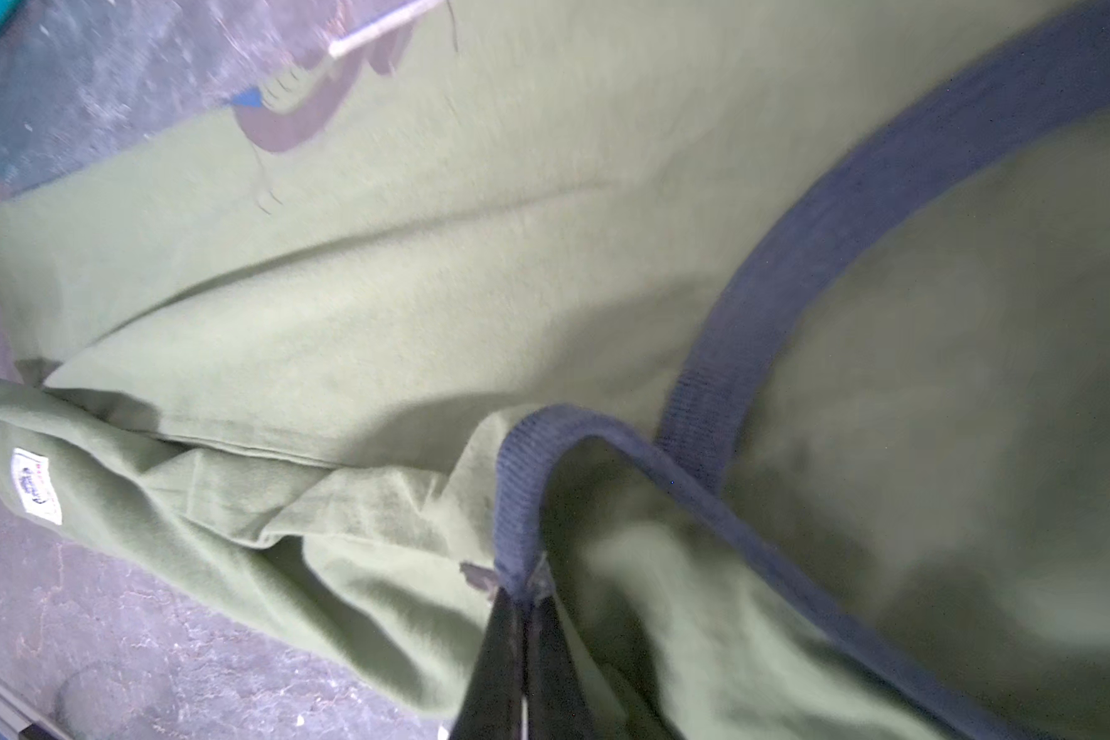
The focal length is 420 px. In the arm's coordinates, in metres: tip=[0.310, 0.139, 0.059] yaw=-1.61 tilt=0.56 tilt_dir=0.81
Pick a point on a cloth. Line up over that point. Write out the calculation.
Cloth: at (292, 327)
Where the gripper would land: (583, 518)
Gap right in the image ≈ -0.116 m
Gap up in the image ≈ 0.055 m
Image right, in the arm's axes = (cos(yaw), sin(yaw)) = (cos(-1.61), sin(-1.61)) = (-0.039, -0.999)
Image up, in the arm's axes = (-sin(yaw), cos(yaw)) = (0.999, -0.039)
Move = gap right × image right + gap up × image up = -0.116 × (-0.039, -0.999) + 0.055 × (0.999, -0.039) = (0.059, 0.114) m
New position = tip + move = (0.310, 0.139) + (0.059, 0.114) = (0.369, 0.253) m
Length of the move = √(0.059² + 0.114²) = 0.128 m
Already lined up (within 0.02 m)? 0.128 ≥ 0.02, so no
